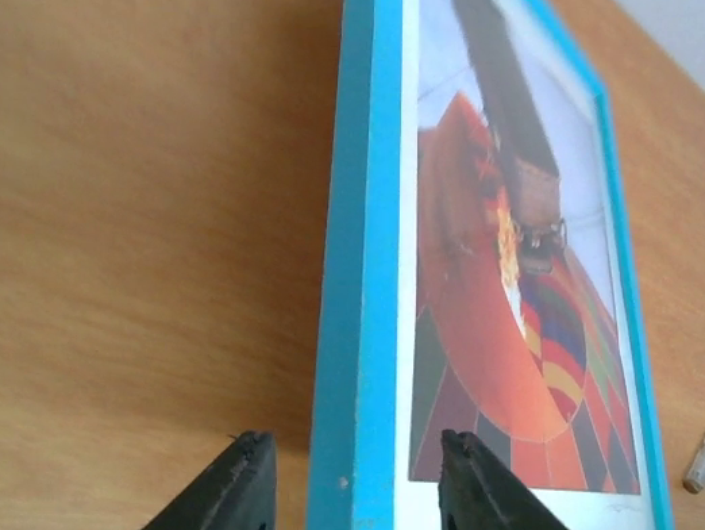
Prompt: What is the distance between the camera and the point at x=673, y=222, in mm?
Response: 580 millimeters from the camera.

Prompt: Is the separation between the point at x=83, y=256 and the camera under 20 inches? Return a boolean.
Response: true

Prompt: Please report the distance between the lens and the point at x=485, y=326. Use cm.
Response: Approximately 25.5 centimeters.

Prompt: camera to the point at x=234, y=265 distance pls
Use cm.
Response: I'd say 28.6 centimeters.

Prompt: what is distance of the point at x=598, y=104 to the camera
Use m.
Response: It's 0.495 meters away.

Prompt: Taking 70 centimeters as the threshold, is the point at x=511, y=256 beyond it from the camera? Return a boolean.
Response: false

